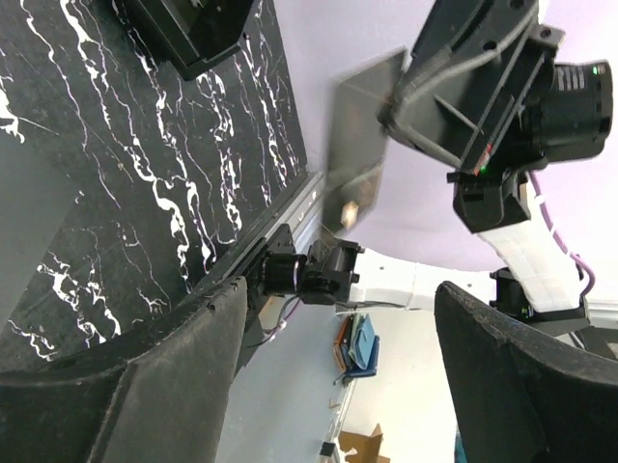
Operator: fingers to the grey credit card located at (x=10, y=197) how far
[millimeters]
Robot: Around 250 mm, I'd say.
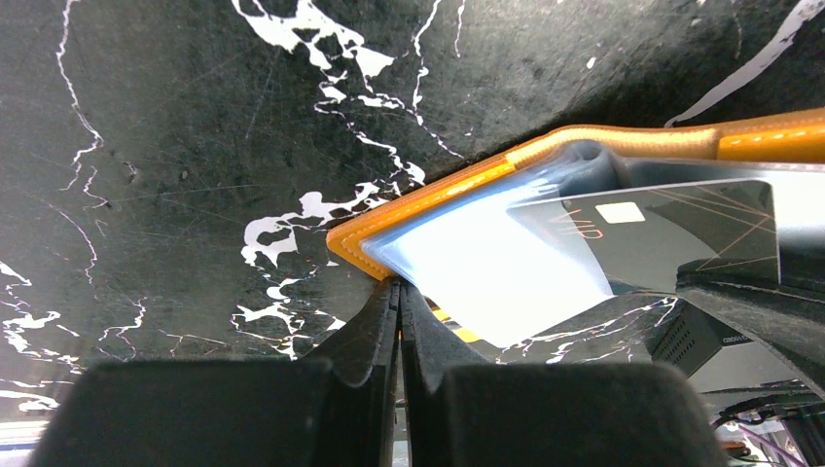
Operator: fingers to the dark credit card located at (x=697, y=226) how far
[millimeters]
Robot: Around 90 mm, I'd say.
